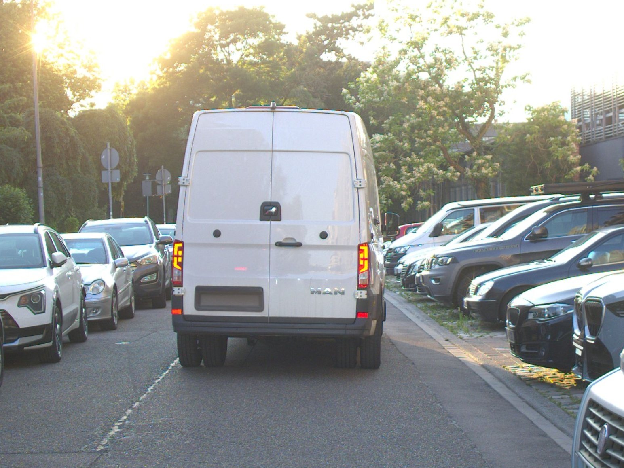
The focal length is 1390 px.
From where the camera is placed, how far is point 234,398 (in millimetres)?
11842

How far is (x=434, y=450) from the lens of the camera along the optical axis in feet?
30.2

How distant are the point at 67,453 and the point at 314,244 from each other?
4.35 metres

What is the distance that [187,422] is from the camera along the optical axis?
34.3 feet

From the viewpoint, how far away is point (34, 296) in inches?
571

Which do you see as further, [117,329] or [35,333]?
[117,329]

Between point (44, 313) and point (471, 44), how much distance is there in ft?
179

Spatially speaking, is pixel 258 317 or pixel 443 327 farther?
pixel 443 327

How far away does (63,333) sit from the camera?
48.2ft

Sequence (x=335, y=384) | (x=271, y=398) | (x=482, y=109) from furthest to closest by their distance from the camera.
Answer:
(x=482, y=109) → (x=335, y=384) → (x=271, y=398)

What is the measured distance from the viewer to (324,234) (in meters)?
12.9

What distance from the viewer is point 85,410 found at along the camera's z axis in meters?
11.1

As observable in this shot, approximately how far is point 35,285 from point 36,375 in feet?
3.56

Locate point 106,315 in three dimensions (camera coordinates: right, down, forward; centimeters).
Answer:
(-290, 114, 1954)

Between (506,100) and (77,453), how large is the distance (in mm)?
55997

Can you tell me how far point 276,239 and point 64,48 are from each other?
5822 cm

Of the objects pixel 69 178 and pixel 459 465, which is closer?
pixel 459 465

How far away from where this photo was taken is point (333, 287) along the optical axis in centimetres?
1297

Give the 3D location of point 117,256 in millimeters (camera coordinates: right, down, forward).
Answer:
(-2930, 338, 20852)

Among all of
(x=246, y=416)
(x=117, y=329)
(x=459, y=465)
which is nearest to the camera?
(x=459, y=465)

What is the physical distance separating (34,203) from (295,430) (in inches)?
1186

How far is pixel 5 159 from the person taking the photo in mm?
44844

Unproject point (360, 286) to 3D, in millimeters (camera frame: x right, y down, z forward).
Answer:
(458, 485, 12935)
